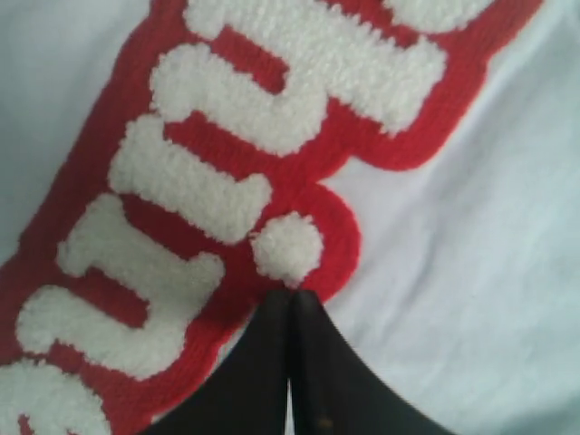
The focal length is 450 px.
- lens-to-point (95, 83) distance: 11.7 cm
- estimated depth of point (384, 26): 11.0 cm
- depth reading for point (536, 86): 11.0 cm
- d(point (95, 83), point (526, 31)): 10.8 cm
- line length point (384, 26) to point (524, 399): 10.3 cm
- point (565, 163) z distance from camera: 11.1 cm
- point (524, 399) distance from viewpoint: 11.9 cm
- camera-to-point (272, 122) distance: 11.4 cm
